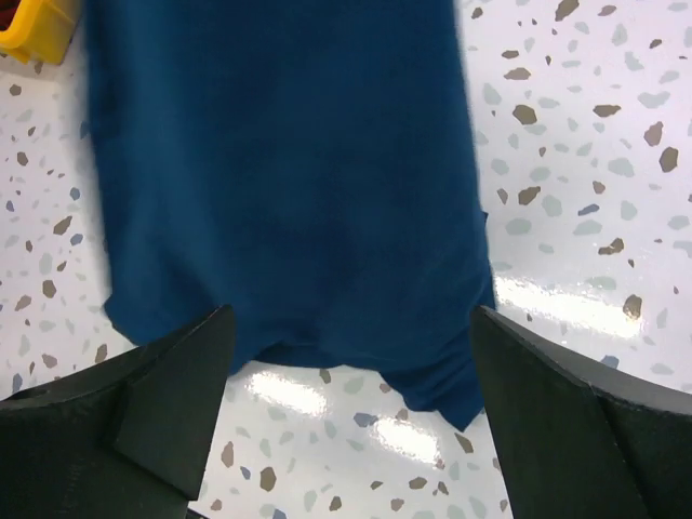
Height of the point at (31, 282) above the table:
0.0 cm.
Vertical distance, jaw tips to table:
20.4 cm.
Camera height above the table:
35.0 cm.
